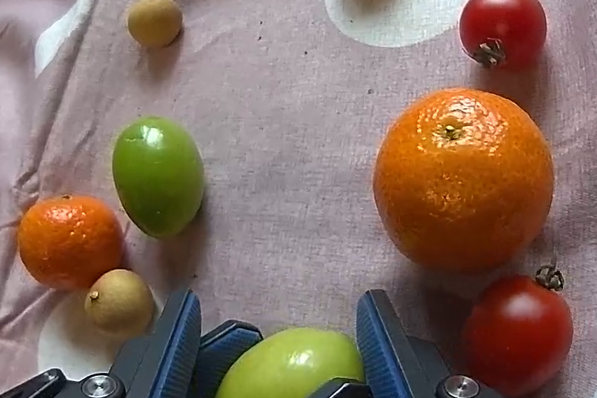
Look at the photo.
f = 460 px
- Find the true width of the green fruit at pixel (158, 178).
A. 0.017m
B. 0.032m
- B. 0.032m
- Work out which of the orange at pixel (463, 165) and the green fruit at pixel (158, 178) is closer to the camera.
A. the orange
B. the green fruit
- A. the orange
